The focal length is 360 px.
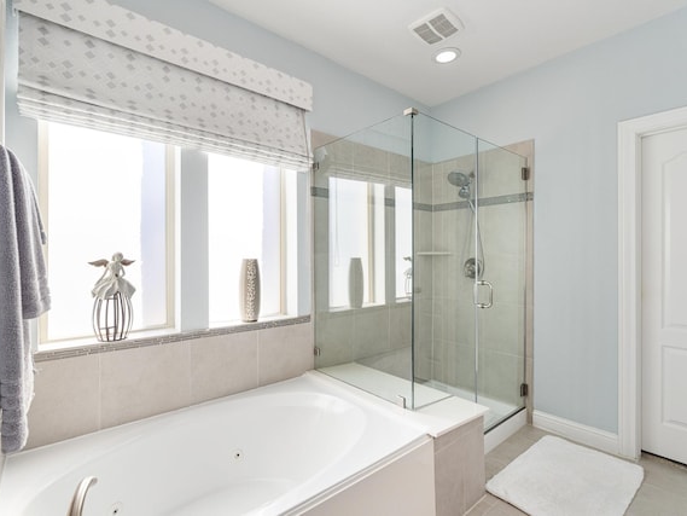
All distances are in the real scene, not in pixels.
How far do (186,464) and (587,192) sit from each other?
9.17 feet

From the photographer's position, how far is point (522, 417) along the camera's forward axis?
102 inches

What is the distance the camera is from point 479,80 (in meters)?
2.77

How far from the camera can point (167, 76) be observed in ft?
5.63

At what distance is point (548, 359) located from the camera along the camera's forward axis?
8.31ft

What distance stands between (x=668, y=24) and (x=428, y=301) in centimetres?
208

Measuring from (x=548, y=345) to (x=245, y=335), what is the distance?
209 centimetres

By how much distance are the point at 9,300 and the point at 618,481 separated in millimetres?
2726

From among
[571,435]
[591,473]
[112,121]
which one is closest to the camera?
[112,121]

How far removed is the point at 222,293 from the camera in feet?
7.00

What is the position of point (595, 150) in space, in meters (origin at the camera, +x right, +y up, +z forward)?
(1.64, 0.70, 2.31)

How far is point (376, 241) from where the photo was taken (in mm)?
2086

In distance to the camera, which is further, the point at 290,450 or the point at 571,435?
the point at 571,435

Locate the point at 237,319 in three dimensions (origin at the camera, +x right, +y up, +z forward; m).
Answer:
(-0.65, -0.38, 2.18)

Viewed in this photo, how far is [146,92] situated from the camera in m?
1.65

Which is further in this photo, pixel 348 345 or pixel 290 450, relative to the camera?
pixel 348 345

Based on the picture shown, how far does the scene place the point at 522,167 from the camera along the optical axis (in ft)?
8.65

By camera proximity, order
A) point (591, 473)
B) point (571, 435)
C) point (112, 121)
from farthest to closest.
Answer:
1. point (571, 435)
2. point (591, 473)
3. point (112, 121)

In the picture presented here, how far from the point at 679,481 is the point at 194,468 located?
8.38ft

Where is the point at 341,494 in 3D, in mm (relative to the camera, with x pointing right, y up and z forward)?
(-8, -815, 1224)

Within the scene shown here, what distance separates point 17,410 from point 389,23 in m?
2.35

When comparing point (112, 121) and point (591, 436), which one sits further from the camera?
point (591, 436)

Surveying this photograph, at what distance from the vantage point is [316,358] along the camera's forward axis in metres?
2.35
